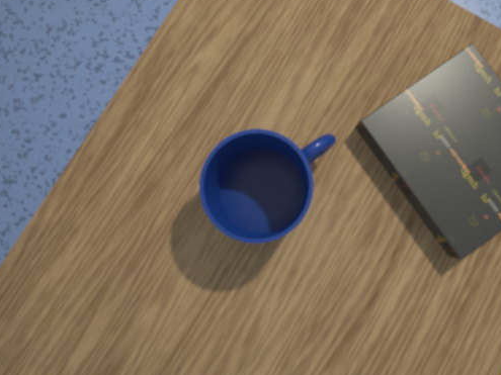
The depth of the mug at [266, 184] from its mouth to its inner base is 3.3 inches.
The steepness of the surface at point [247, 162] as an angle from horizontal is 0°.
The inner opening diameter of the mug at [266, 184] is 3.0 inches.
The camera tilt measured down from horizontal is 85°.
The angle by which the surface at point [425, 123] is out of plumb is 90°.
